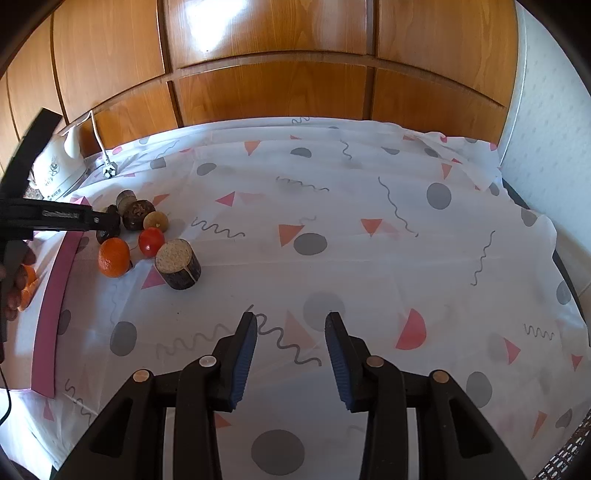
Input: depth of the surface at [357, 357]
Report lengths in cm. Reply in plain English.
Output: The surface at [357, 357] has a depth from the camera of 8.0 cm.
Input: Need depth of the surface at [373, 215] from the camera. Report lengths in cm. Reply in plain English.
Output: Judging by eye, the surface at [373, 215] is 23.1 cm from the camera.
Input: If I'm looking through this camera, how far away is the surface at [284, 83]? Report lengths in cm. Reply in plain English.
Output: In camera coordinates, the surface at [284, 83] has a depth of 33.1 cm.
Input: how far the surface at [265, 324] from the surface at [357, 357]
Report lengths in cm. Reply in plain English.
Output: In the real scene, the surface at [265, 324] and the surface at [357, 357] are separated by 9.0 cm, point to point.
